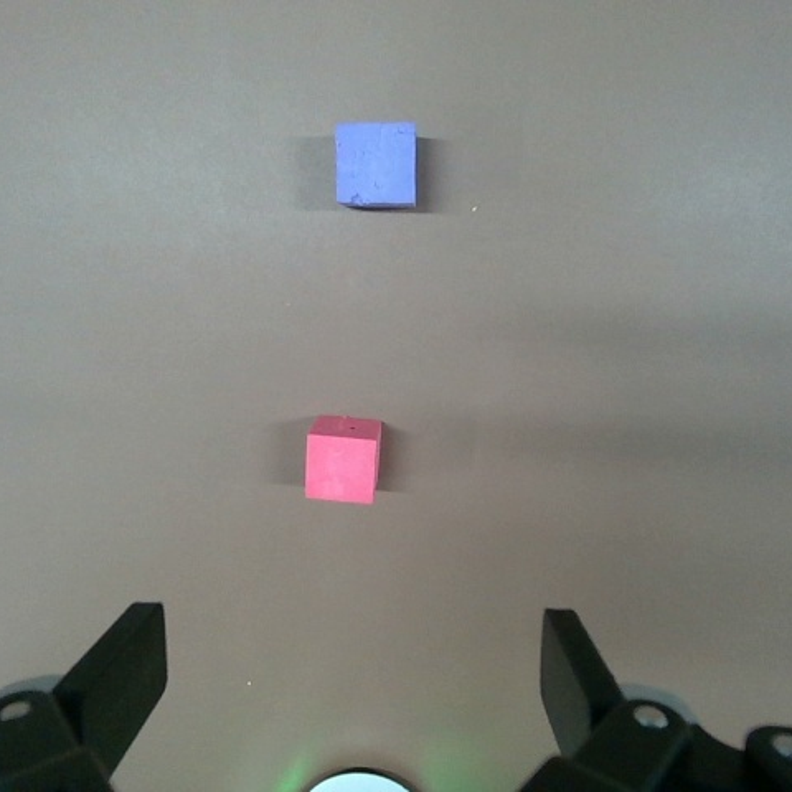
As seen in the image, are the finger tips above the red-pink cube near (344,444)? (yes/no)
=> no
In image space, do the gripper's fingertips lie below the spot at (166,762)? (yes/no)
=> no
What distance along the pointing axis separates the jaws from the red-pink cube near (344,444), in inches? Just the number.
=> 15.1
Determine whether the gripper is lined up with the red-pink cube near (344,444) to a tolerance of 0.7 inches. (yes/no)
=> no
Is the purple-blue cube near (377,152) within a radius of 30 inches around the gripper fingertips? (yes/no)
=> yes
